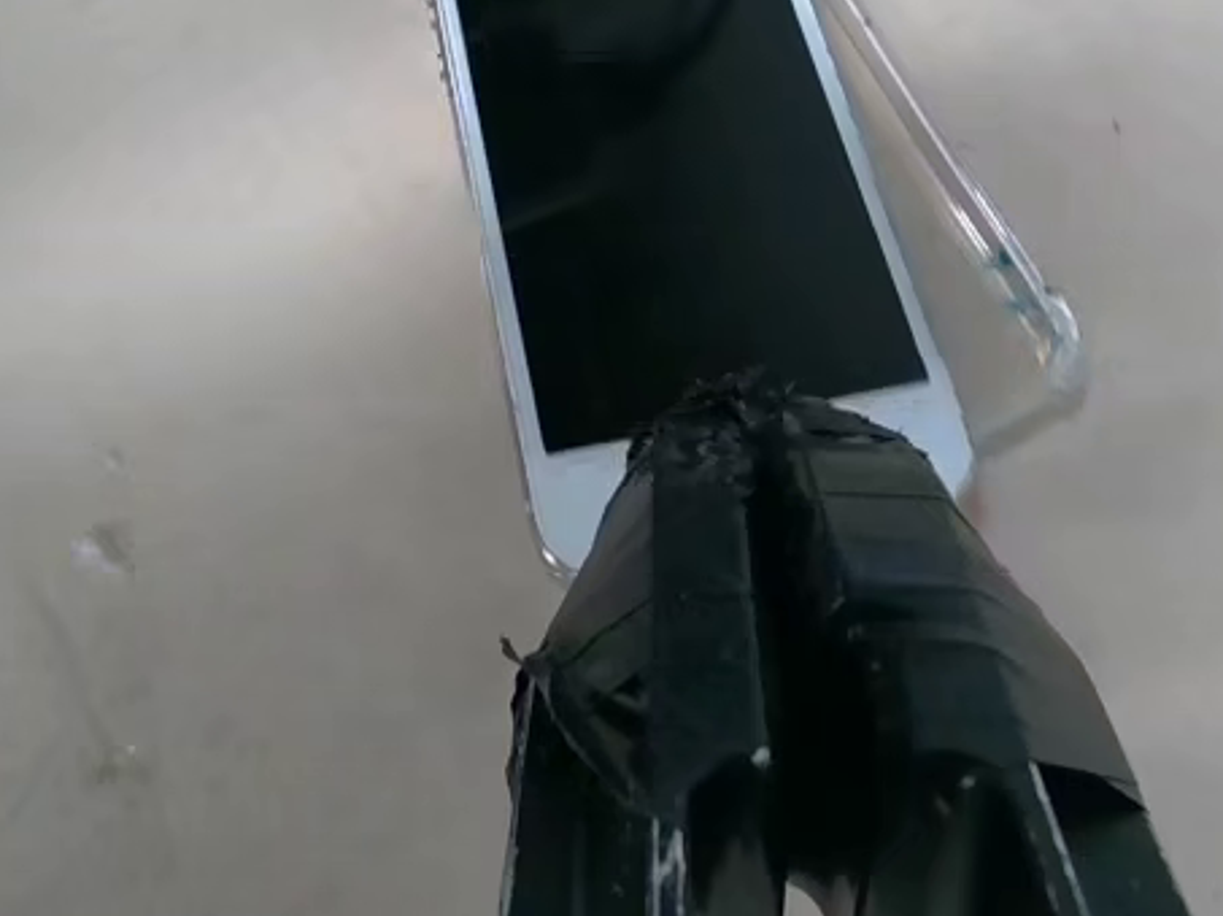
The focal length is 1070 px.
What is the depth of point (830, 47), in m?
0.166
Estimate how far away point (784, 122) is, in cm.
16.2
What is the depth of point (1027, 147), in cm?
16.1
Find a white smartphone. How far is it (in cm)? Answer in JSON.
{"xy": [668, 166], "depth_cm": 15.9}
